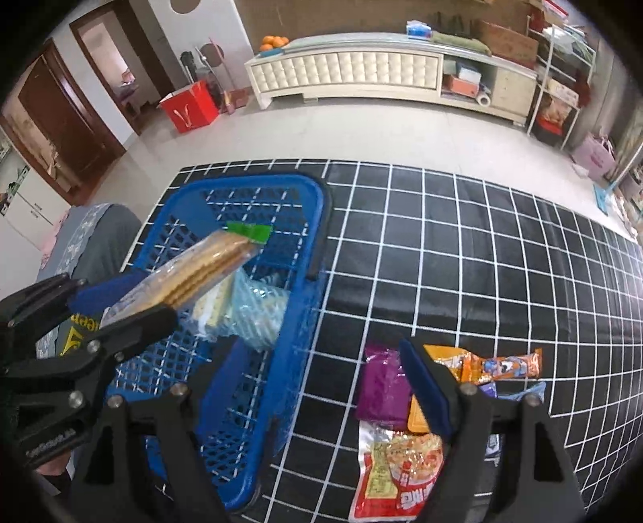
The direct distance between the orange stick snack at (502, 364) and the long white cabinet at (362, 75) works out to one hundred forty-eight centimetres.
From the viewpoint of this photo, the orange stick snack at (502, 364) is nineteen centimetres away.
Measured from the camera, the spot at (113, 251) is fifty-three centimetres away.
